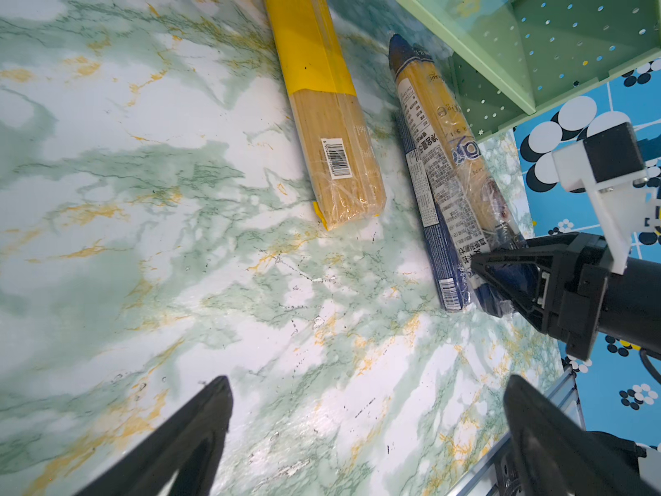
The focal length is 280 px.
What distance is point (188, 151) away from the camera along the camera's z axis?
22.6cm

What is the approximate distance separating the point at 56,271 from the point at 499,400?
52.2 cm

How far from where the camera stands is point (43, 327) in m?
0.175

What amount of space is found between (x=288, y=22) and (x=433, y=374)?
0.393m

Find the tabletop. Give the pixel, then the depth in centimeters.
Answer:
(124, 215), 19.9 centimeters

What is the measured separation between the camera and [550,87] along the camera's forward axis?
0.372 metres

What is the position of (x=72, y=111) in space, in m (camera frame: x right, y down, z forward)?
(-0.160, -0.081, 0.193)

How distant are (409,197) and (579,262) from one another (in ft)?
0.711

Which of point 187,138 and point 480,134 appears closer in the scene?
point 187,138

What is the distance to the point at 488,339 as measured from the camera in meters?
0.424

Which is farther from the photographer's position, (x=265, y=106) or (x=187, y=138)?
(x=265, y=106)

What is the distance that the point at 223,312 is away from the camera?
8.78 inches

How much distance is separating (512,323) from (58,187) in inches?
23.53

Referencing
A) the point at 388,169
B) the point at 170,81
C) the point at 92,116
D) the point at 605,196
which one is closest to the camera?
the point at 605,196

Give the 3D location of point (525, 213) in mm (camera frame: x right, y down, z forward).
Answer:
(472, -78, 612)

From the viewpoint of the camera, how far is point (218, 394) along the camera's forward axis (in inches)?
3.81

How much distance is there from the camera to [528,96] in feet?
1.210

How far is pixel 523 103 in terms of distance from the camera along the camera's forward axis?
1.190ft
